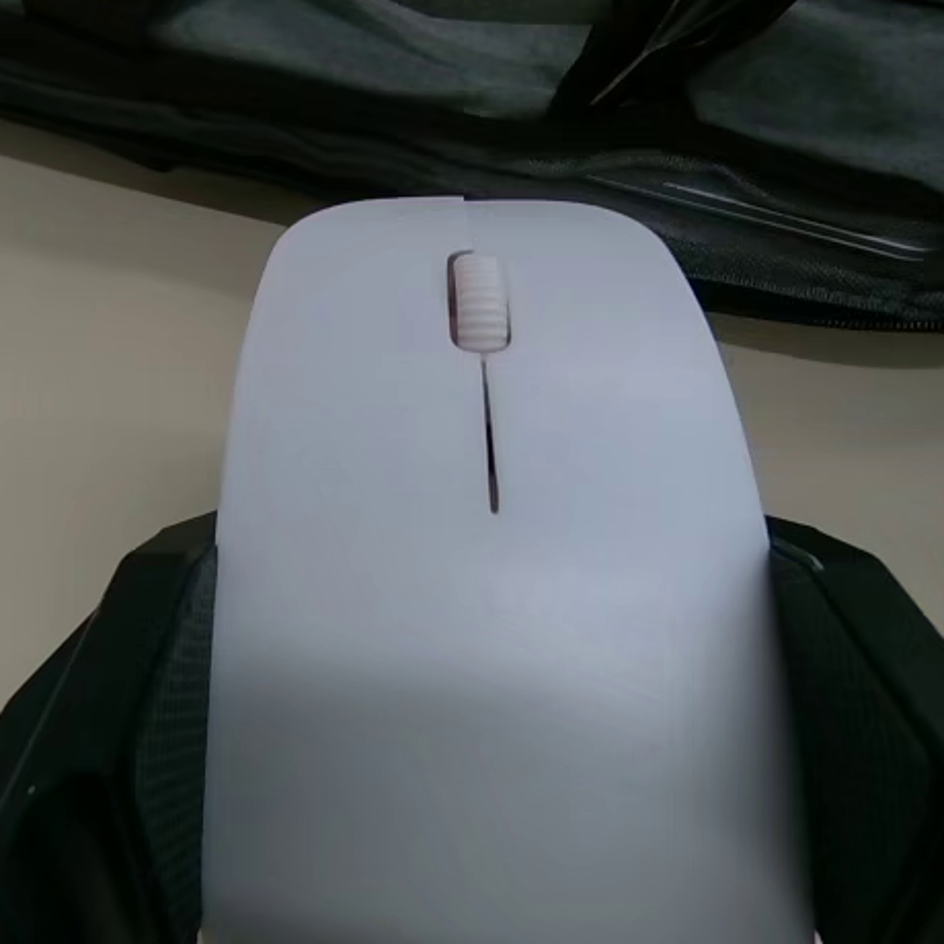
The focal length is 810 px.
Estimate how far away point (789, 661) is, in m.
0.078
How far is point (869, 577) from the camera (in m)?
0.075
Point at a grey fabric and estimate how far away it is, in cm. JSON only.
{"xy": [916, 76], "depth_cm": 17.9}
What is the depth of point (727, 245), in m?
0.193
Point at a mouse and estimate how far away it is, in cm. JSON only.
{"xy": [501, 727], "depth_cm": 7.4}
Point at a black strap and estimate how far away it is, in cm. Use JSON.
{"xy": [107, 1], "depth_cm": 20.1}
